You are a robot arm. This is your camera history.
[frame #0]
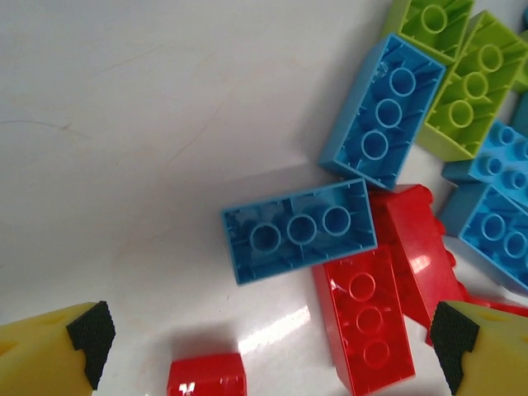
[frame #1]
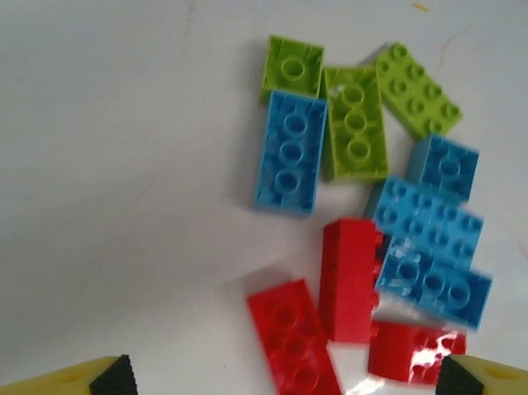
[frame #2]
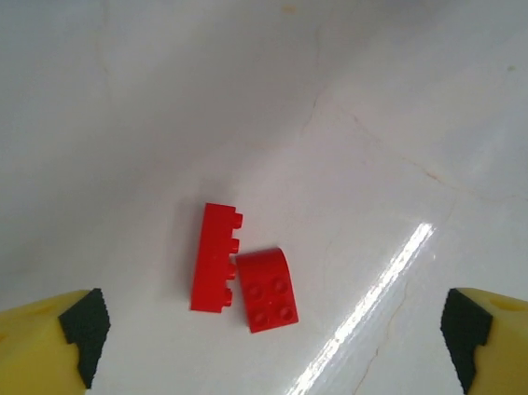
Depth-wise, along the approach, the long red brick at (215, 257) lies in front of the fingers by 0.105 m.
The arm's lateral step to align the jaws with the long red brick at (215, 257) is 0.033 m left.
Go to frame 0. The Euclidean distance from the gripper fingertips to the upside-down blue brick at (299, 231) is 0.053 m.
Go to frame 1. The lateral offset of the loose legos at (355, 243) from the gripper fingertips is 0.037 m right.
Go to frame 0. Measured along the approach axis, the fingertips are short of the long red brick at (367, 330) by 0.036 m.
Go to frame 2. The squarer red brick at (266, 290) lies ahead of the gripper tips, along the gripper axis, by 0.105 m.
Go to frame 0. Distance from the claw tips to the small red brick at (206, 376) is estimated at 0.059 m.
